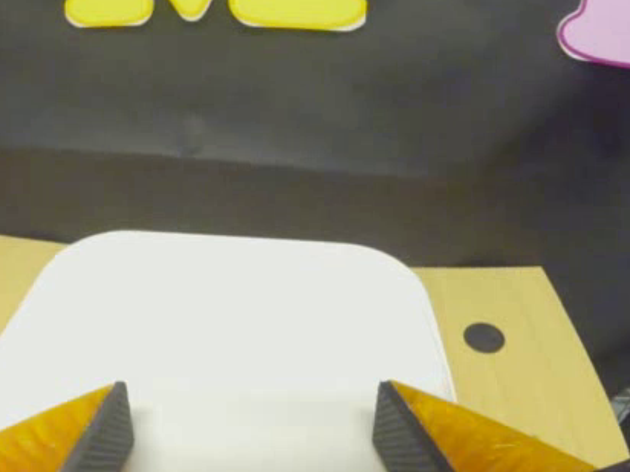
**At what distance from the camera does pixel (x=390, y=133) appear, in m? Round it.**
Pixel (x=390, y=133) sits about 0.56 meters away.

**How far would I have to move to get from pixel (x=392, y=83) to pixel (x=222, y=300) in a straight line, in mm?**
Estimated: 387 millimeters.

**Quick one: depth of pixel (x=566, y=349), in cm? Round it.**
The camera is 59 centimeters from pixel (x=566, y=349).

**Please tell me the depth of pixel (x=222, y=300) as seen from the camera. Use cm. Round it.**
Looks like 24 centimeters.

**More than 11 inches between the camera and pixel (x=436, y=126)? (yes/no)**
Yes

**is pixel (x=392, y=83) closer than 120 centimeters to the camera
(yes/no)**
Yes

